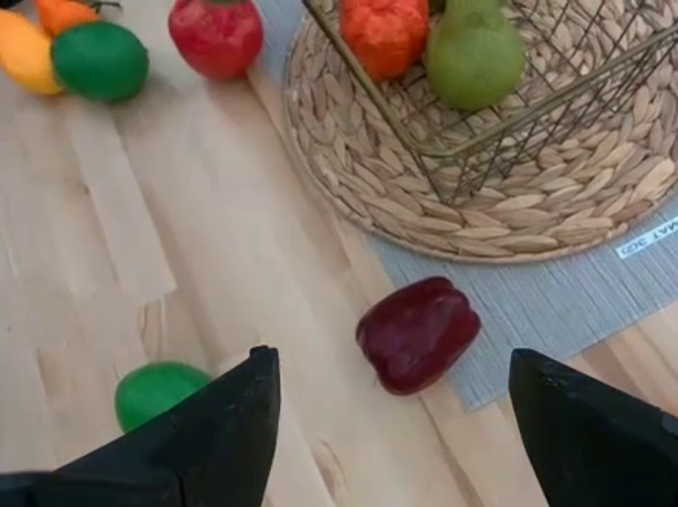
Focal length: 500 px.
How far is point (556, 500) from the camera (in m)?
0.088
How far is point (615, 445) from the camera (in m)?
0.071
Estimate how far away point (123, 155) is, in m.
0.480
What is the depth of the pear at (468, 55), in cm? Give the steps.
Actual span ~ 7.3 cm
Endpoints: (426, 55), (523, 55)
Span in pixels = 523 - 426 = 97 px
Depth = focal length * actual span / span in pixels = 500 * 7.3 / 97 = 37.6 cm
